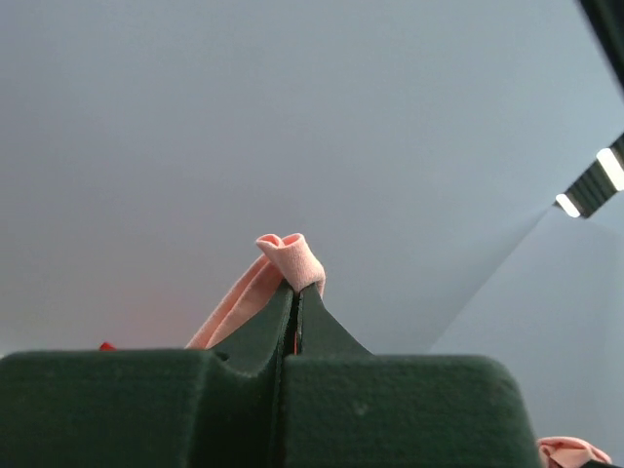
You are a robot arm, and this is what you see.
The surface at x=509, y=333 sits deeper in the scene than the surface at x=390, y=432, by 93.7 centimeters.
Depth-wise, of the surface at x=187, y=189 and the surface at x=342, y=383, the nearer is the surface at x=342, y=383.
The depth of the surface at x=436, y=309 is 104.4 centimeters.
From the viewpoint of this photo, the surface at x=309, y=322 is 9.7 centimeters away.
